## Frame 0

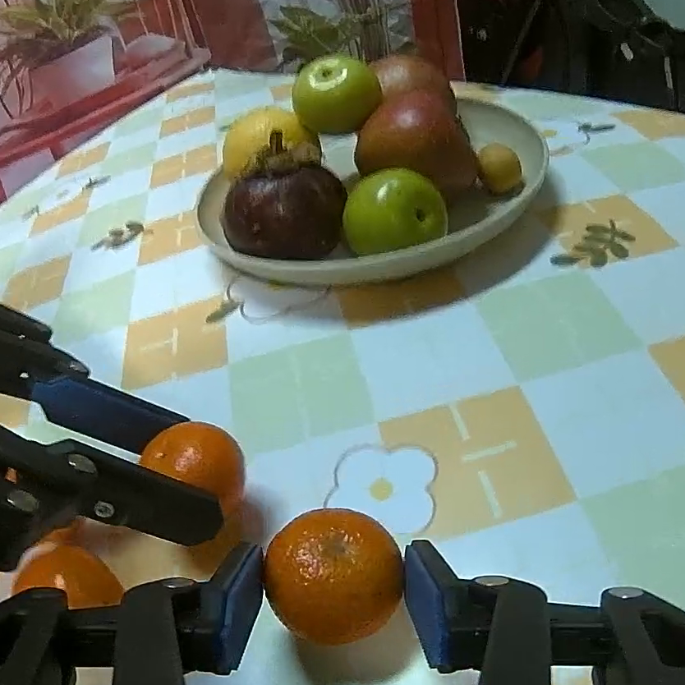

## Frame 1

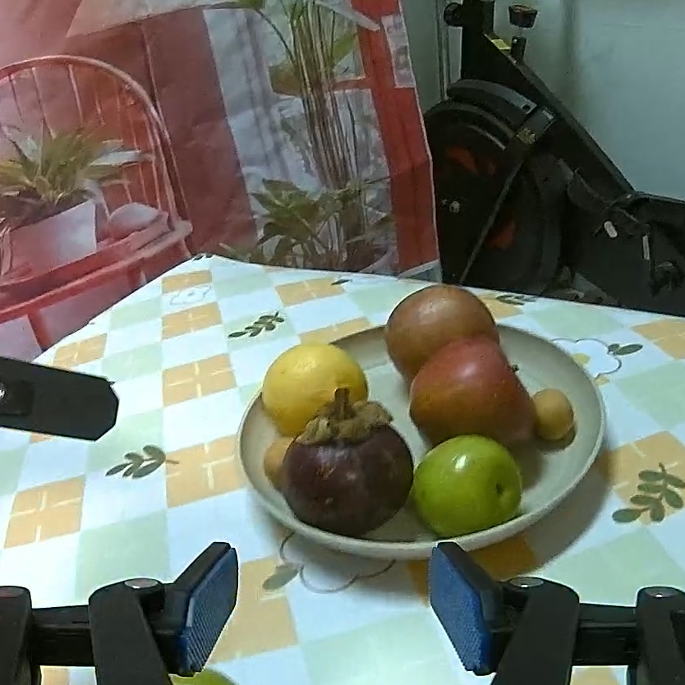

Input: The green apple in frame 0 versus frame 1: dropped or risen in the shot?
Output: risen
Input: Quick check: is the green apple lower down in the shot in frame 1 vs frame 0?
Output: yes
